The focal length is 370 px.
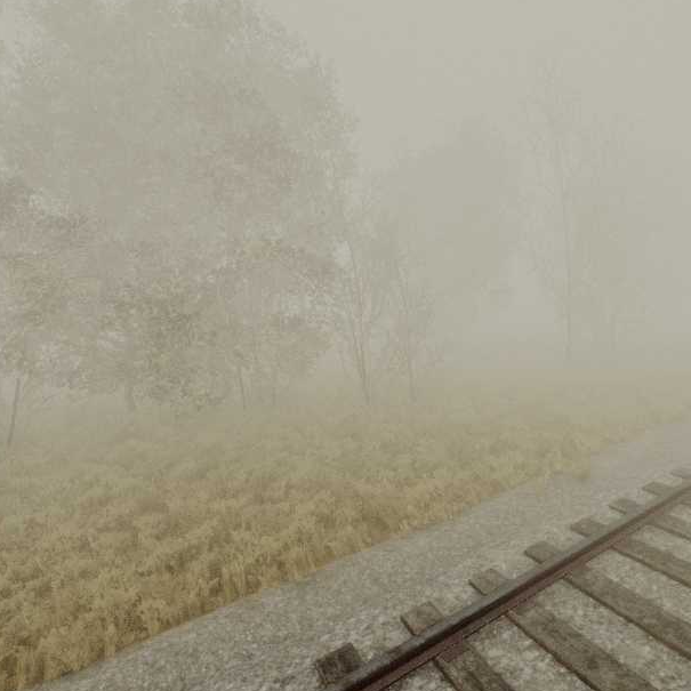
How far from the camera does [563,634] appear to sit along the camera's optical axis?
3504mm

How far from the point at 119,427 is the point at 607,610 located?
14089 mm

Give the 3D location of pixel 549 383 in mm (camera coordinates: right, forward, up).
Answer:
(9363, 16479, -1745)

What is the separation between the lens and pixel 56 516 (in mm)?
7679

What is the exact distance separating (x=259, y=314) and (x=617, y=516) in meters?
13.0

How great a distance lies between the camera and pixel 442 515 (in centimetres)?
620

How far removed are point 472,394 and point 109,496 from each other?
42.1 feet

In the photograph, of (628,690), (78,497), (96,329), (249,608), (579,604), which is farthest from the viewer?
(96,329)

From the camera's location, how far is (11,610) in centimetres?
523

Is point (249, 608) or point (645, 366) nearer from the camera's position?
point (249, 608)

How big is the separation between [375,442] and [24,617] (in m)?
7.13

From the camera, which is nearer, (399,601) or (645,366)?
(399,601)

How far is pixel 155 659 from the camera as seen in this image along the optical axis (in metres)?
3.89

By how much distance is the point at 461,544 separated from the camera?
5.29m

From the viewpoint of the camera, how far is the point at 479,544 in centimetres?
526

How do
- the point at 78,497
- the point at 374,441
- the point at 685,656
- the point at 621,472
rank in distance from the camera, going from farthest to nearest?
1. the point at 374,441
2. the point at 78,497
3. the point at 621,472
4. the point at 685,656

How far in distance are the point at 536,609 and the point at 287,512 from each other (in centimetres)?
409

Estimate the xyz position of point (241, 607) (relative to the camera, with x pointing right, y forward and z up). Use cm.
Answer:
(-128, 449, -324)

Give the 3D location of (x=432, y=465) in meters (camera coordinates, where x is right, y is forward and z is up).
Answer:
(2.04, 8.45, -2.81)

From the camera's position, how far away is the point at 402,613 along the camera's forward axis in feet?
13.1

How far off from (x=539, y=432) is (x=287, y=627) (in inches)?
327

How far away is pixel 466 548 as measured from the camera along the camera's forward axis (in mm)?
5184

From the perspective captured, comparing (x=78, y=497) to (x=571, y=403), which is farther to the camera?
(x=571, y=403)
